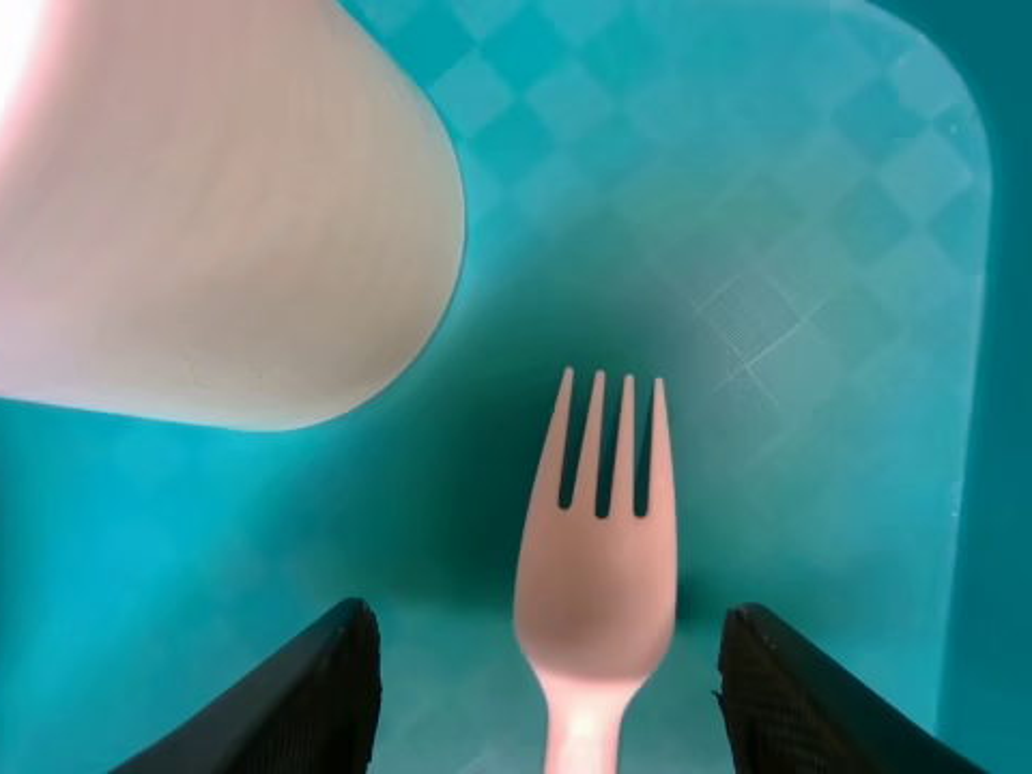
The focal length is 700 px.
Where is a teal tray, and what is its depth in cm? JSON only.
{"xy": [809, 194], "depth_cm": 12.0}
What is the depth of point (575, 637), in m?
0.104
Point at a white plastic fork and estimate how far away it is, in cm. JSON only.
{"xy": [600, 562], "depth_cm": 10.9}
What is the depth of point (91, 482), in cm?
13.1
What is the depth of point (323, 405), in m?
0.117
